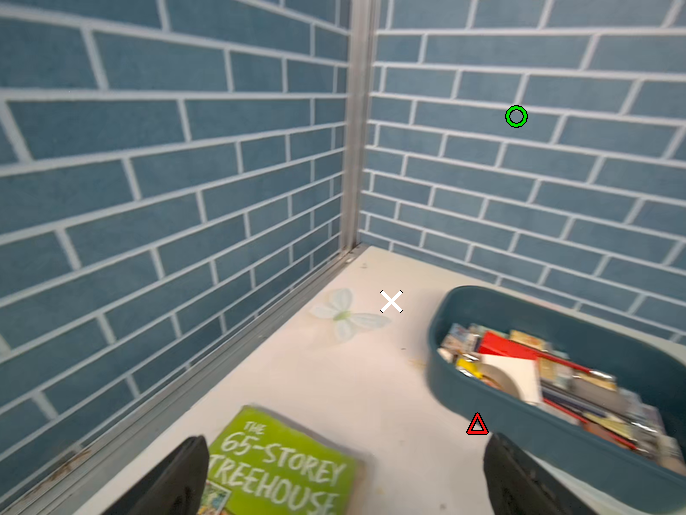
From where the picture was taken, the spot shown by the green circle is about 16.2 in away.
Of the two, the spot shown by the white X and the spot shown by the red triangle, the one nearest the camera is the spot shown by the red triangle.
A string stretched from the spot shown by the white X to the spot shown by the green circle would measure 11.9 in.
